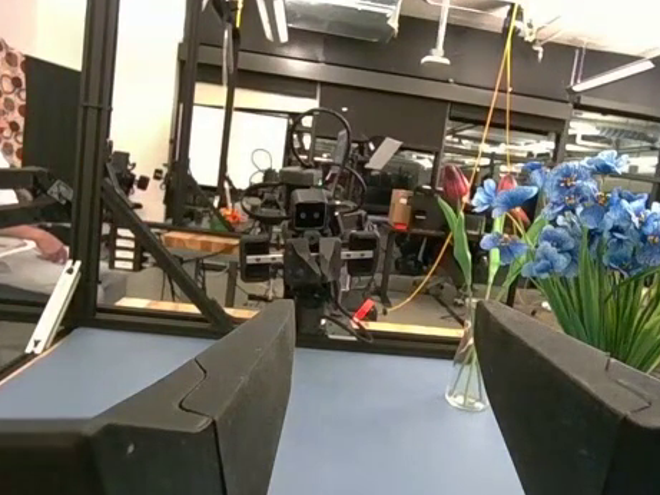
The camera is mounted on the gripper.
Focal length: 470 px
Ranking the point at (352, 326) and the point at (560, 427) by depth, the farther comes out as the point at (352, 326).
The real-world distance between the point at (466, 37) and the point at (352, 326) is approximately 444.8 centimeters.
In camera coordinates, the point at (466, 37) has a depth of 446.1 centimeters.
